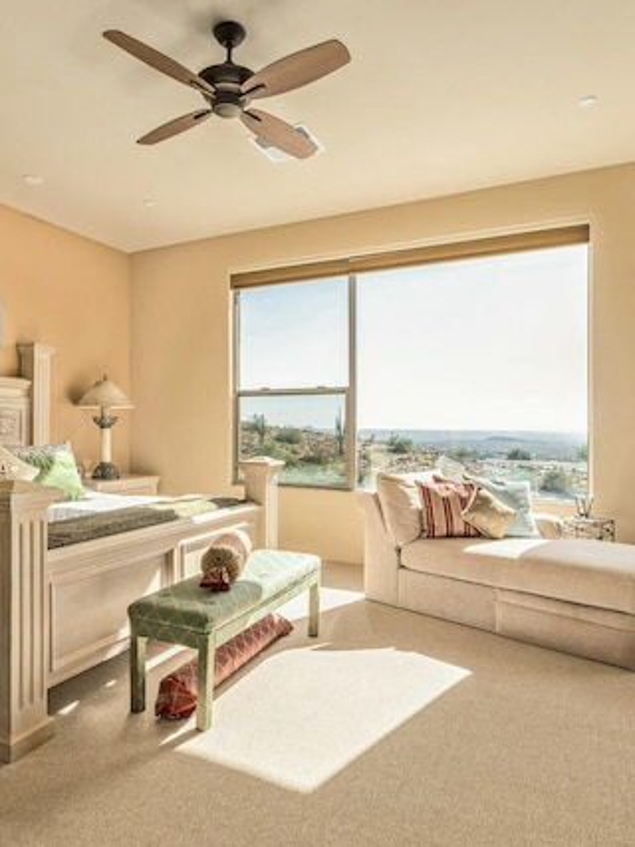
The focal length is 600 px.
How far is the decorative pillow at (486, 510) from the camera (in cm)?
353.9
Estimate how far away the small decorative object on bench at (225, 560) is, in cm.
253.1
